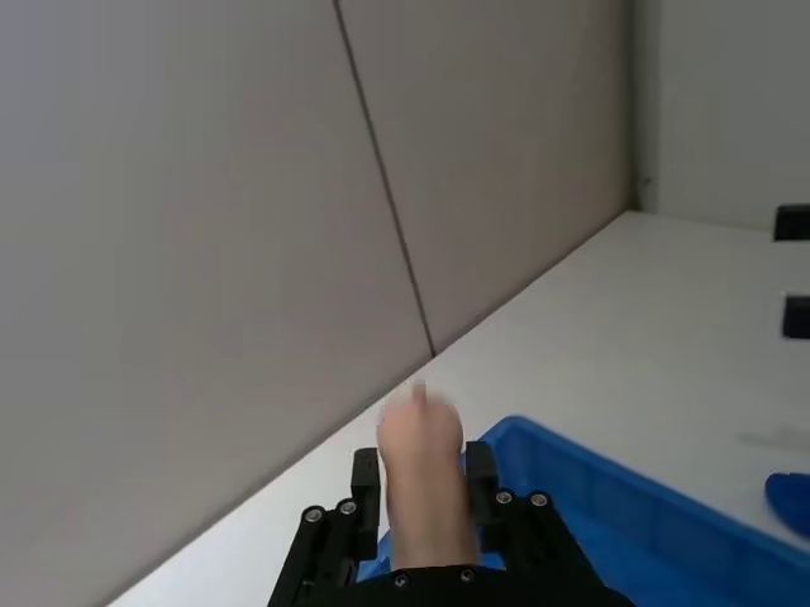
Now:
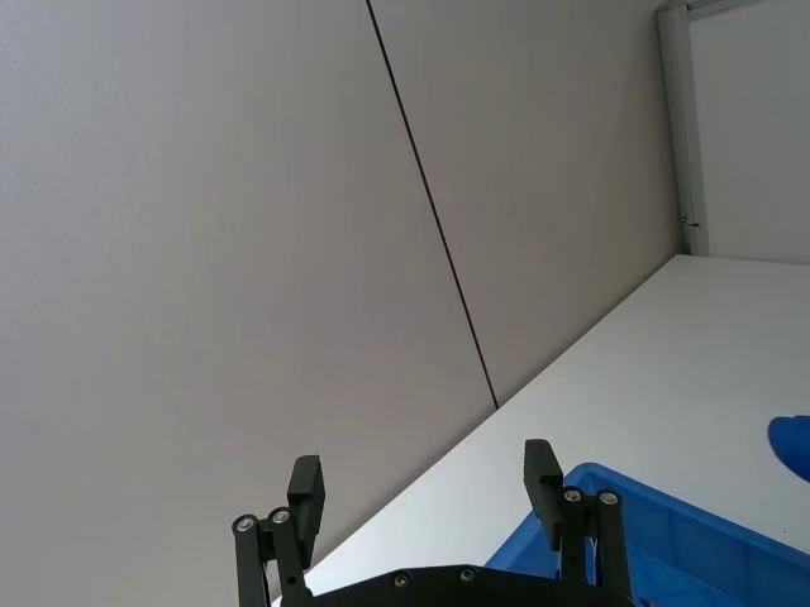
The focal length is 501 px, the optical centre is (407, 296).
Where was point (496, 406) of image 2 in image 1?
[432, 354]
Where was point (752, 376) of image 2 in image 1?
[684, 334]
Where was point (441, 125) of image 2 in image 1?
[387, 47]
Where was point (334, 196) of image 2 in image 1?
[261, 117]
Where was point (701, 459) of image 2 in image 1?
[627, 414]
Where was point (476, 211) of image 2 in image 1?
[422, 148]
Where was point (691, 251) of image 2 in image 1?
[642, 207]
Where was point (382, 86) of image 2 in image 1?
out of view
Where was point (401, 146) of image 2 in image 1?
[341, 66]
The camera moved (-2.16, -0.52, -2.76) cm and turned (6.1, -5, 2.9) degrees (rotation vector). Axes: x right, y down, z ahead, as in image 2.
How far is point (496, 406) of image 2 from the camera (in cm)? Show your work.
Match in image 1: (432, 354)
Lens distortion: small
Corrected for the turn = (432, 354) rotated by (-6.1, 5, -2.9) degrees = (481, 407)
Shift in x = 481 - 496 = -15 px
Pixels from centre = 481 - 407 = 74 px
Depth = (focal length * move right - pixels from centre * move ahead) / shift = (501 * (-2.16) - 74 * (-2.76)) / (-15) = (-1082.16 - (-204.24)) / (-15) = -877.92 / (-15) = 58.5 cm
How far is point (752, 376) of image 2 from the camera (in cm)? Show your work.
Match in image 1: (684, 334)
Lens distortion: small
Corrected for the turn = (684, 334) rotated by (-6.1, 5, -2.9) degrees = (751, 376)
Shift in x = 751 - 752 = -1 px, too small to triangulate
Depth: about 50.7 cm
